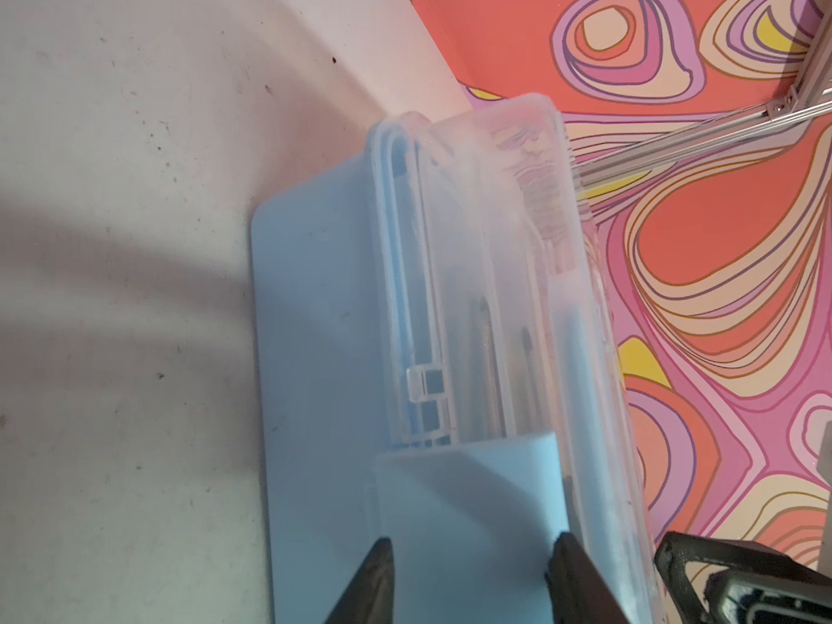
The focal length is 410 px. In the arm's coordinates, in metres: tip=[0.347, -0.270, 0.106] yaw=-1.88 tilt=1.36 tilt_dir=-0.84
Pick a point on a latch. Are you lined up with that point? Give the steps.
Latch: pixel (464, 514)
Where the gripper would land, going straight down: (467, 566)
Gap right in the picture ≈ -0.003 m
Gap up in the picture ≈ 0.010 m
Picture right, in the arm's axes = (cos(yaw), sin(yaw)) = (cos(-1.88), sin(-1.88)) = (-0.304, -0.953)
Picture up, in the arm's axes = (-sin(yaw), cos(yaw)) = (0.953, -0.304)
Move = gap right × picture right + gap up × picture up = -0.003 × (-0.304, -0.953) + 0.010 × (0.953, -0.304) = (0.010, 0.000) m
Goal = tip + move = (0.347, -0.270) + (0.010, 0.000) = (0.357, -0.270) m
Length of the move = √(0.010² + 0.000²) = 0.010 m
Lined up (within 0.02 m)? 0.010 < 0.02, so yes
